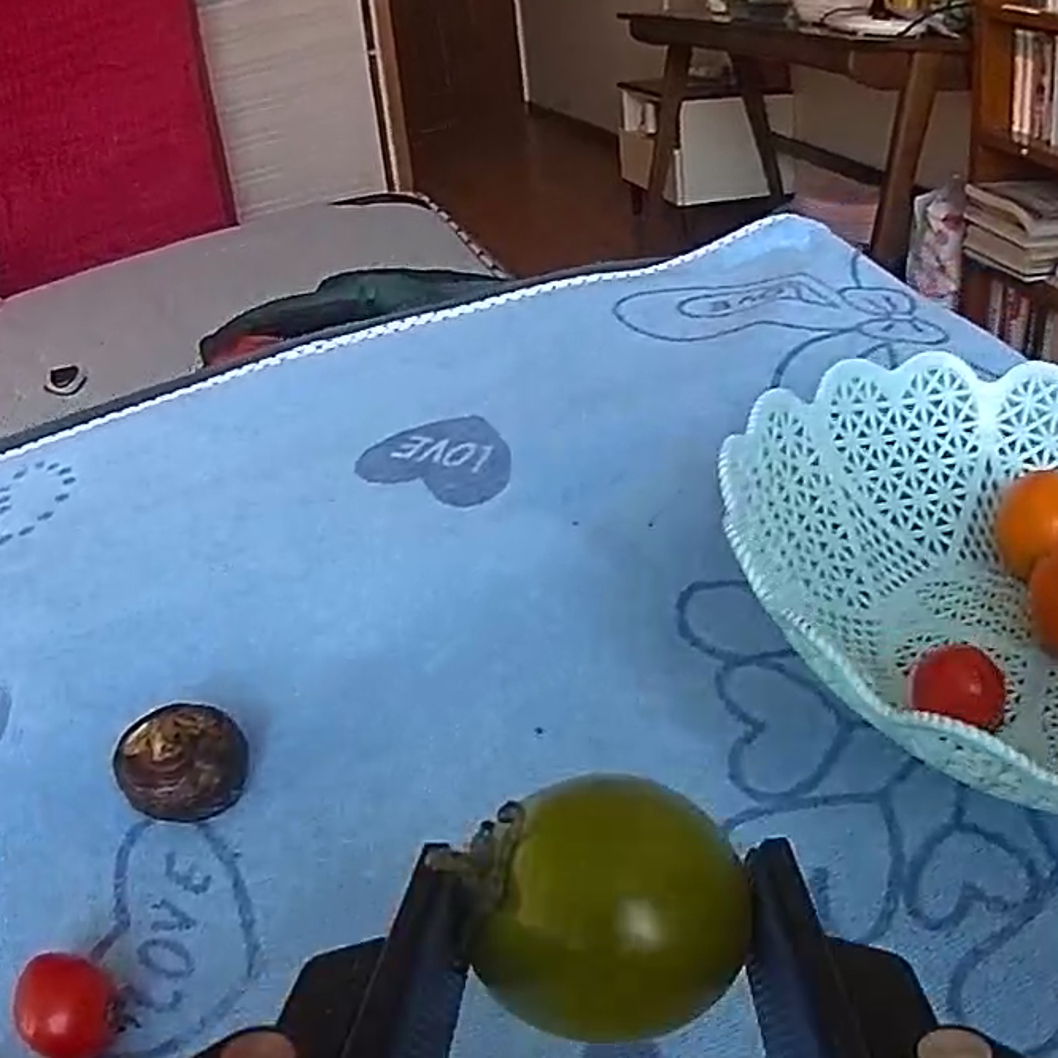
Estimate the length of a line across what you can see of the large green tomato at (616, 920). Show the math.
True size ≈ 3.1 cm
Opposite edges: (596, 1044), (640, 779)
Apparent size = √((640 - 596)² + (1044 - 779)²) = 269 px
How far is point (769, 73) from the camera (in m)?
2.59
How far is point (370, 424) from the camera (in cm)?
43.8
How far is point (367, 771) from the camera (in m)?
0.28
